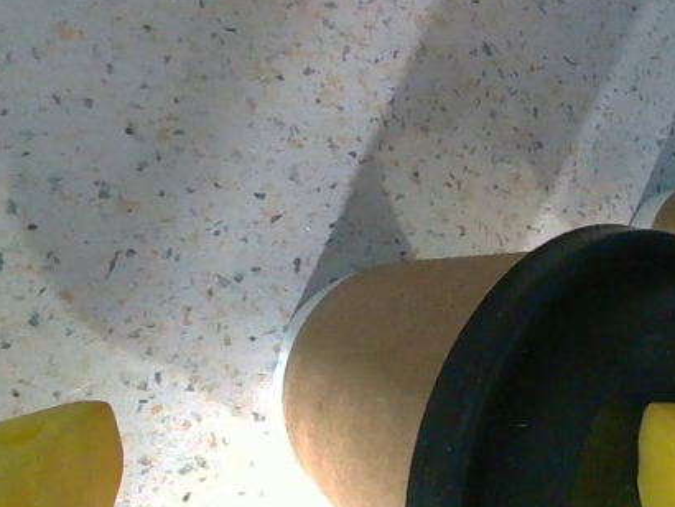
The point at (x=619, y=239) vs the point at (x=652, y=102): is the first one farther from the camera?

No.

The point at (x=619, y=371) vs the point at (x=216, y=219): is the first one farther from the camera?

No.

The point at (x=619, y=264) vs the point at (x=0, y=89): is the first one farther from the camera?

No.

